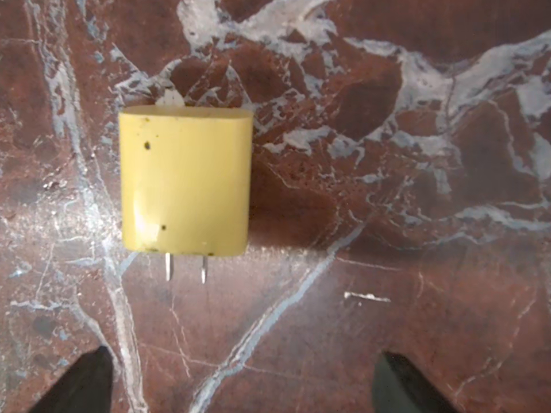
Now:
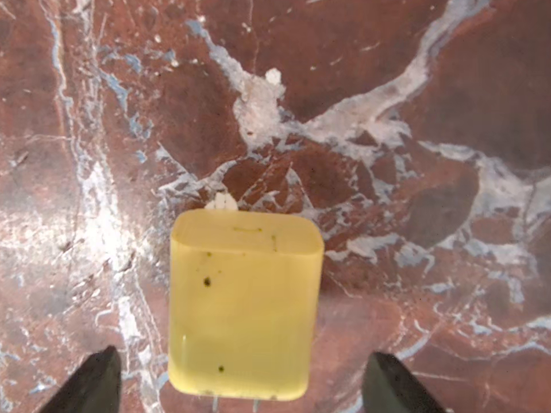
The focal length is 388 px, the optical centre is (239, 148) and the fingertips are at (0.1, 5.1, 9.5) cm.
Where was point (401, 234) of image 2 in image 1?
[332, 127]
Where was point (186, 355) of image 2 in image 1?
[128, 214]
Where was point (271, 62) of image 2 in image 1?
out of view
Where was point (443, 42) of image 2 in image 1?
out of view
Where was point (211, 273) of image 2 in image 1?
[150, 137]
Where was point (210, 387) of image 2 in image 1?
[154, 245]
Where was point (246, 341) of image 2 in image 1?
[184, 201]
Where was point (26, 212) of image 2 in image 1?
[2, 110]
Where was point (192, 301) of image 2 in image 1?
[134, 164]
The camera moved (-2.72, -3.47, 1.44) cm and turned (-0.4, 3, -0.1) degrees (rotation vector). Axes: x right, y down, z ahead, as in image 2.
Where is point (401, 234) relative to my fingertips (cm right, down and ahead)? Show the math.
In image 1: (332, 127)
Lens distortion: small
Corrected for the turn = (332, 127) rotated by (0.4, -3, 0.1) degrees = (311, 125)
Shift in y = 125 - 234 = -109 px
Pixels from centre = 125 - 148 = -23 px
Depth = (focal length * move down - pixels from centre * move ahead) / shift = (388 * (-3.47) - (-23) * 1.44) / (-109) = (-1346.36 - (-33.12)) / (-109) = -1313.24 / (-109) = 12.0 cm
Right of the camera: about 5.1 cm
Down from the camera: about 2.5 cm
From the fingertips = (right, down, depth) - fingertips = (5.1, 2.5, 12.0) - (0.1, 5.1, 9.5) = (5.0, -2.6, 2.5) cm
Between the fingers? no
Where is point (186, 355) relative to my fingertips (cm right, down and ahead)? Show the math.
In image 1: (128, 214)
Lens distortion: small
Corrected for the turn = (128, 214) rotated by (0.4, -3, 0.1) degrees = (106, 212)
Shift in y = 212 - 355 = -143 px
Pixels from centre = 212 - 148 = 64 px
Depth = (focal length * move down - pixels from centre * move ahead) / shift = (388 * (-3.47) - 64 * 1.44) / (-143) = (-1346.36 - 92.16) / (-143) = -1438.52 / (-143) = 10.1 cm
Right of the camera: about -1.4 cm
Down from the camera: about 5.0 cm
From the fingertips = (right, down, depth) - fingertips = (-1.4, 5.0, 10.1) - (0.1, 5.1, 9.5) = (-1.5, -0.1, 0.6) cm
Between the fingers? maybe
